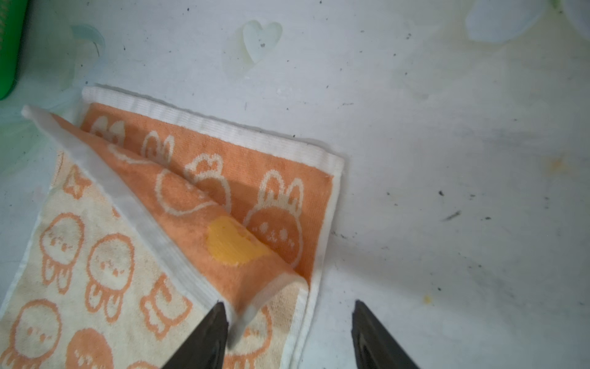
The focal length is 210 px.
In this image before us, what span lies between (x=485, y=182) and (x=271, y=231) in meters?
0.137

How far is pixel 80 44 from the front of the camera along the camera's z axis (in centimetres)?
20.6

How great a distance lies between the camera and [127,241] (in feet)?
0.576

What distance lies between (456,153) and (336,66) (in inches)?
3.79

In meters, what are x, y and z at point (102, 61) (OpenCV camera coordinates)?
(-0.179, -0.120, 0.198)

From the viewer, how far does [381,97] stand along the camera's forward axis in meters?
0.141

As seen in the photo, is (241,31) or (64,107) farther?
(64,107)

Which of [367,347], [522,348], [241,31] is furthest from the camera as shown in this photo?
[241,31]

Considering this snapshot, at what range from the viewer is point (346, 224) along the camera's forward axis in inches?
5.48

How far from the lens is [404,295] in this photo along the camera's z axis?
12.9 centimetres

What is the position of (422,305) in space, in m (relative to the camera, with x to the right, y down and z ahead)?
(0.082, 0.063, 0.126)

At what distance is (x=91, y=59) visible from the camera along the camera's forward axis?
20.2 cm

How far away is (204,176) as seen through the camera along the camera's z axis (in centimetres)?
16.3

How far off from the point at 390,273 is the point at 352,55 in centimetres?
14.2

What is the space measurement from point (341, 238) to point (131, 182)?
15.0cm

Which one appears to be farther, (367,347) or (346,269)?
(346,269)

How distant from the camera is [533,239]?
0.117 metres

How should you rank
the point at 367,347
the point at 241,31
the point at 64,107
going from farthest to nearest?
the point at 64,107 → the point at 241,31 → the point at 367,347

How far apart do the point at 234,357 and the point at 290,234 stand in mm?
89

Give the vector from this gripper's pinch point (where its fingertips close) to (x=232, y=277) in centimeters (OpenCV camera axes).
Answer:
(-2.8, -1.1, 1.2)

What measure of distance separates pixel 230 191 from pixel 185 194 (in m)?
0.031

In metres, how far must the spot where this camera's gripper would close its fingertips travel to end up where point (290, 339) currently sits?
0.063

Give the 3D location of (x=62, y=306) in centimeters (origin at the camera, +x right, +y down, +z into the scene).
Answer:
(-20.6, 9.4, 18.6)

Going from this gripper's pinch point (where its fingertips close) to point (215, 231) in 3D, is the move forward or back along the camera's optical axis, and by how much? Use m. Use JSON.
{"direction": "forward", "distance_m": 0.028}

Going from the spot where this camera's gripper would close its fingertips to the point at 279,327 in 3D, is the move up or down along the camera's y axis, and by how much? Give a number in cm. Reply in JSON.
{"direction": "down", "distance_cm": 3.5}

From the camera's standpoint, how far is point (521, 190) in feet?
0.393

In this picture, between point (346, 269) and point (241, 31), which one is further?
point (241, 31)
